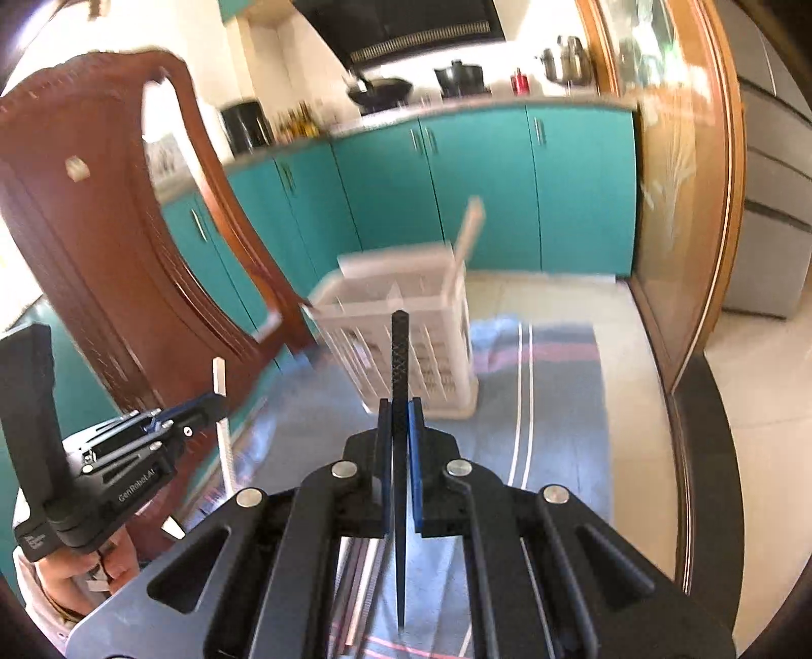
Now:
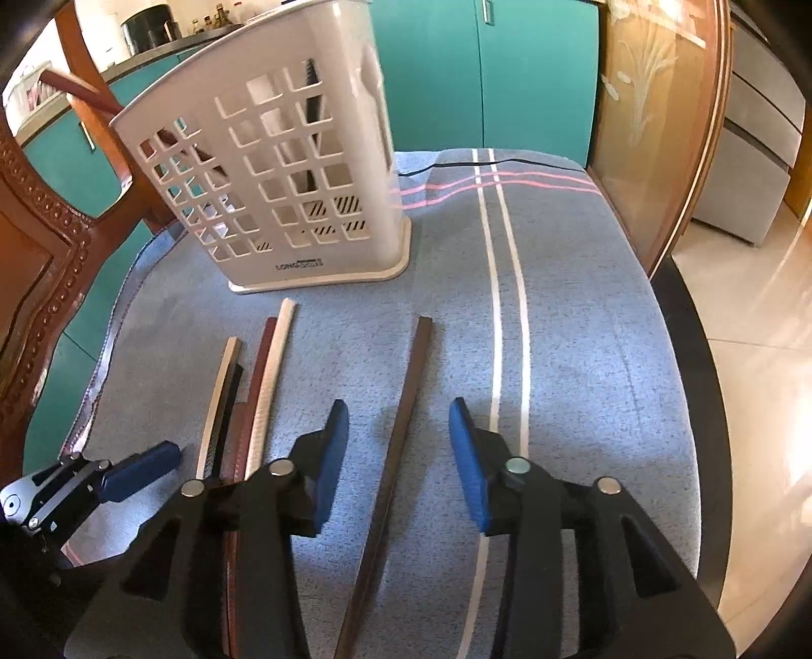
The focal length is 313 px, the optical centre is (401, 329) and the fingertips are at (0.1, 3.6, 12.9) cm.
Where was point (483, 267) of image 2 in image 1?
[514, 416]
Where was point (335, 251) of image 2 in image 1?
[436, 401]
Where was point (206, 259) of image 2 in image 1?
[347, 386]
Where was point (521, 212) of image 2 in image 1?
[541, 380]
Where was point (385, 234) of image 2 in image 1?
[464, 396]
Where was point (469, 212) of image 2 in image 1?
[512, 378]
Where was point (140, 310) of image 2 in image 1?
[294, 412]
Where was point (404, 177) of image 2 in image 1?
[476, 350]
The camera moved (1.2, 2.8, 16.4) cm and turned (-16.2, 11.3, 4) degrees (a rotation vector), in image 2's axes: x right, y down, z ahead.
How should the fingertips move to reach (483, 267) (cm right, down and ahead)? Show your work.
In image 1: (514, 416)
Lens distortion: too large to triangulate
Depth ≈ 16.8 cm
Right of the camera = (x - centre x) · depth / focal length = (483 - 401) · 16.8 / 313 = 4.4 cm
Down from the camera = (y - centre y) · depth / focal length = (267 - 329) · 16.8 / 313 = -3.3 cm
Offset = (right, down, depth) - fingertips = (4.4, -3.3, 16.8) - (0.1, 3.6, 12.9) = (4.3, -6.9, 3.9) cm
Is that point where the fingertips would close? no
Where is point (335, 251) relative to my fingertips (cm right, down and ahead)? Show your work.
In image 1: (436, 401)
Lens distortion: too large to triangulate
Depth ≈ 17.4 cm
Right of the camera ≈ -3.8 cm
Down from the camera ≈ -4.5 cm
Offset = (right, down, depth) - fingertips = (-3.8, -4.5, 17.4) - (0.1, 3.6, 12.9) = (-3.9, -8.1, 4.5) cm
Is that point where the fingertips would close? no
